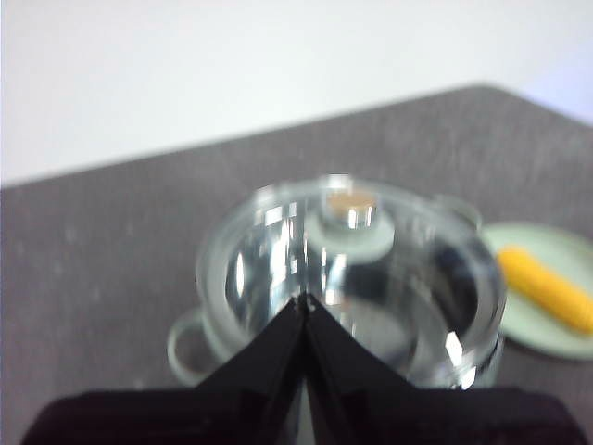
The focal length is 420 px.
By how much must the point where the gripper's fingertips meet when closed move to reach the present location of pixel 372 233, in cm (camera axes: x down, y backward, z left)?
(-1.9, -18.1, -5.2)

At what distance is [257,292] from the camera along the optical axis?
0.395 metres

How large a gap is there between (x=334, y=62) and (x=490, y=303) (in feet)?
2.163

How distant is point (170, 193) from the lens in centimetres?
67.4

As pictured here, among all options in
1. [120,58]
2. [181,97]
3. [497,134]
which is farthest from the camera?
[497,134]

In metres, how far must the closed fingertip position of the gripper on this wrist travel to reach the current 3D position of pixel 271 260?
0.284

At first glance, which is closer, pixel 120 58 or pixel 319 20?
pixel 120 58

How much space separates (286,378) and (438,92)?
1.005 metres

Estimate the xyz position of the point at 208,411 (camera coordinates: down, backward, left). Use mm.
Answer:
(24, -54, 12)

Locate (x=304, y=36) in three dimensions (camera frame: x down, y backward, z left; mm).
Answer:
(-349, -790, -2)

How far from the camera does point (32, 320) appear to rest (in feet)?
1.575

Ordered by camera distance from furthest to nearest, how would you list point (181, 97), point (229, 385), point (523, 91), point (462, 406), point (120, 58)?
point (523, 91)
point (181, 97)
point (120, 58)
point (229, 385)
point (462, 406)

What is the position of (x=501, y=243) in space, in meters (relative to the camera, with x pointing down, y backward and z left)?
(0.026, -0.547, -0.257)

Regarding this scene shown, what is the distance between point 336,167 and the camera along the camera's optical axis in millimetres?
725

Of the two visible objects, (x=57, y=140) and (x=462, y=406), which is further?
(x=57, y=140)

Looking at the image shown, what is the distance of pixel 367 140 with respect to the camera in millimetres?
803

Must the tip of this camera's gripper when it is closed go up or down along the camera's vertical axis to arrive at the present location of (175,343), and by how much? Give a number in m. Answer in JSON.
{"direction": "down", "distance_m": 0.061}

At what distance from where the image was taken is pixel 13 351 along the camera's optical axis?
447 mm

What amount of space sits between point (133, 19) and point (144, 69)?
0.249 ft

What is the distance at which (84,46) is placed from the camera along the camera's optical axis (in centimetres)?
64.2

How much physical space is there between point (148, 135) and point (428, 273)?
1.893ft

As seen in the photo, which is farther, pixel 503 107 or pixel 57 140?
pixel 503 107

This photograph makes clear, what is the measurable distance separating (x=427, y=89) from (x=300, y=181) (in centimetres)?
49.0

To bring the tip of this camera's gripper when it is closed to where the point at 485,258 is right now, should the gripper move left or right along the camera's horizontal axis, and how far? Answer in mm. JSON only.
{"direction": "right", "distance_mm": 149}

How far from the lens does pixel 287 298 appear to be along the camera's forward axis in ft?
1.389

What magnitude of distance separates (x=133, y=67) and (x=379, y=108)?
19.67 inches

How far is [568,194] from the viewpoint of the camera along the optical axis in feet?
2.117
